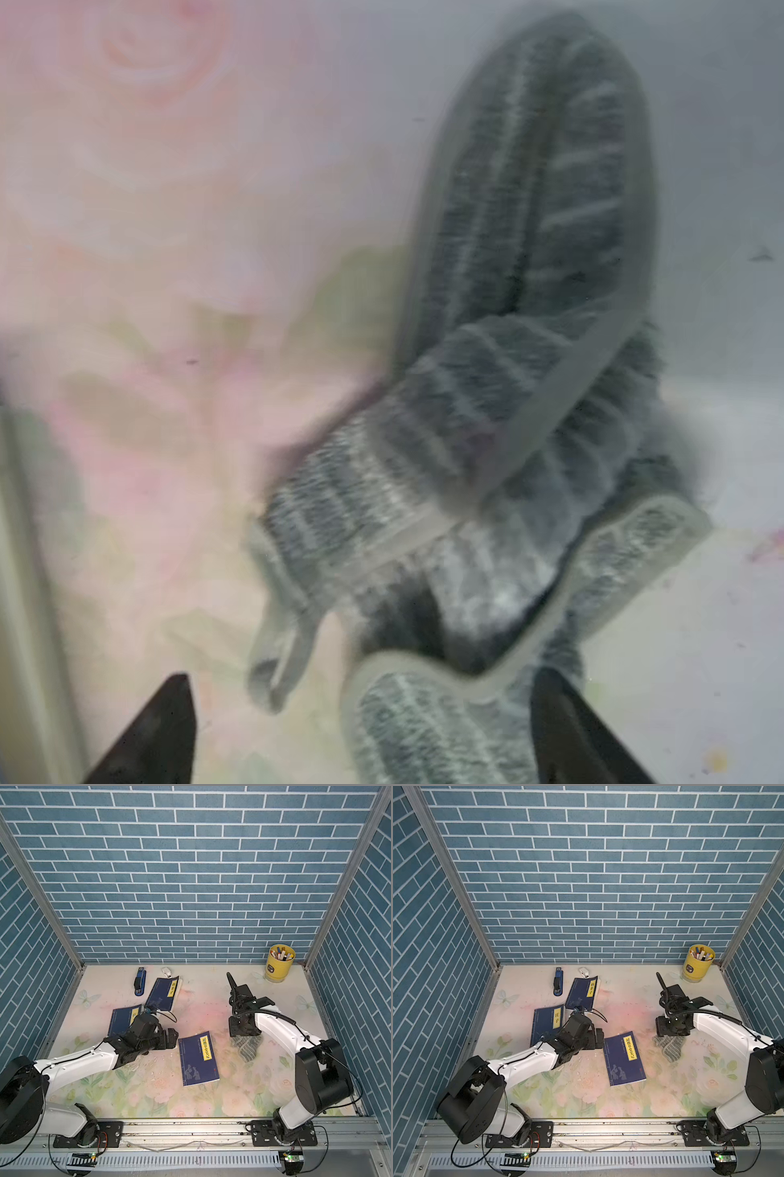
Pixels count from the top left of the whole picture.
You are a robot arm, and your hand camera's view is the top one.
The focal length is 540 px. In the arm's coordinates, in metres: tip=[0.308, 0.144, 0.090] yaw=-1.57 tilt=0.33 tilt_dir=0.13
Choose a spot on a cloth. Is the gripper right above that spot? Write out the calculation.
Cloth: at (514, 387)
Going straight down, the gripper lands at: (352, 540)
Error right in the image: about 0.034 m
Error up in the image: about 0.046 m
Image right, in the arm's axes = (cos(yaw), sin(yaw)) = (cos(-1.57), sin(-1.57)) = (0.001, -1.000)
Image up, in the arm's axes = (-sin(yaw), cos(yaw)) = (1.000, 0.001)
Move = error right * image right + error up * image up = 0.034 * (0.001, -1.000) + 0.046 * (1.000, 0.001) = (0.046, -0.034) m
Goal = tip + move = (0.308, 0.144) + (0.046, -0.034) = (0.354, 0.110) m
Distance to move = sqrt(0.046^2 + (-0.034)^2) = 0.057 m
Lined up (within 0.02 m)? 0.057 >= 0.02, so no
